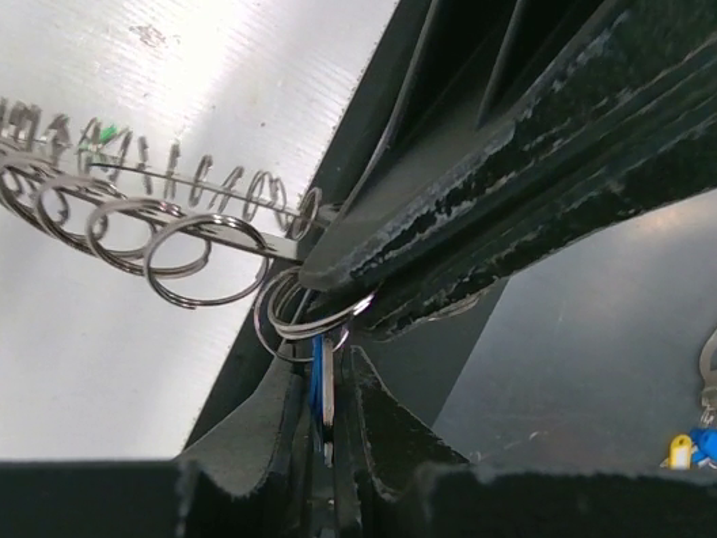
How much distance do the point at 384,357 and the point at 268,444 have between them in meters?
0.327

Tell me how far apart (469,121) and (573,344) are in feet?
1.363

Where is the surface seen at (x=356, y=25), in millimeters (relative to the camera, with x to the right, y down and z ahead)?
(-2, -142, 347)

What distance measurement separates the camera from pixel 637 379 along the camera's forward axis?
507 millimetres

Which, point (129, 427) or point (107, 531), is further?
point (129, 427)

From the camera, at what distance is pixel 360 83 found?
1.166ft

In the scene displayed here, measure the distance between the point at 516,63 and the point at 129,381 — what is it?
31.1cm

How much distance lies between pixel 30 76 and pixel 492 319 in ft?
1.069

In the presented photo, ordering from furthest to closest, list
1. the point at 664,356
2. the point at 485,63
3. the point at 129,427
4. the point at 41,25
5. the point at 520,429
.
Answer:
the point at 664,356, the point at 520,429, the point at 129,427, the point at 41,25, the point at 485,63

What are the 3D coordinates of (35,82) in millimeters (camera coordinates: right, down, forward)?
(-162, -93, 289)

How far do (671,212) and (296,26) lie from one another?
331mm

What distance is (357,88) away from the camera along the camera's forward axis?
356 millimetres

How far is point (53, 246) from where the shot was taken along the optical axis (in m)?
0.309

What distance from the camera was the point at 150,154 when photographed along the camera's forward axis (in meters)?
0.318

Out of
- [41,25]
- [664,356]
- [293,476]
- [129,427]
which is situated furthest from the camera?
[664,356]

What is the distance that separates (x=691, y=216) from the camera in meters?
0.487

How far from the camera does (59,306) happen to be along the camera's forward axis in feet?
1.035

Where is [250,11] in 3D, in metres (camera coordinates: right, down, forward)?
(-0.059, -0.140, 0.322)

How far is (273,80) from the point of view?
33.5 cm

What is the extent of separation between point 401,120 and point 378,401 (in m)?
0.050

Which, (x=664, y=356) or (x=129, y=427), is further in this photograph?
(x=664, y=356)

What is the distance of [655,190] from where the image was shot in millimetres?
82

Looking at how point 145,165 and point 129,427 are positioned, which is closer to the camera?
point 145,165
